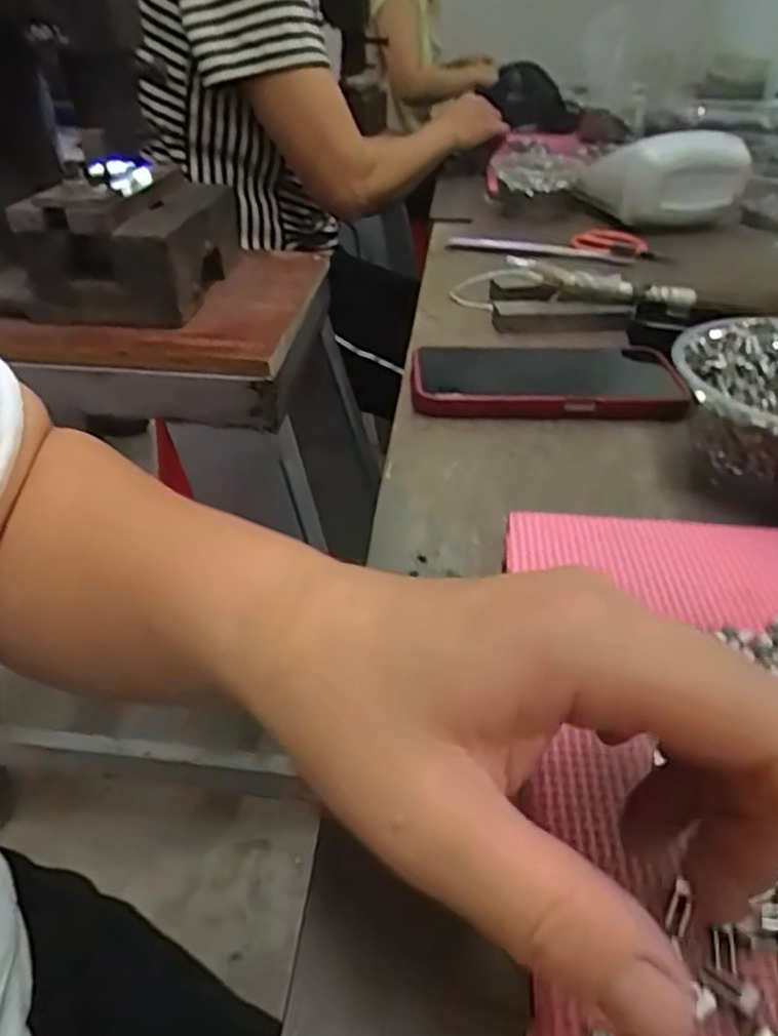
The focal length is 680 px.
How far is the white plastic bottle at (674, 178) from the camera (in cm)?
78.2
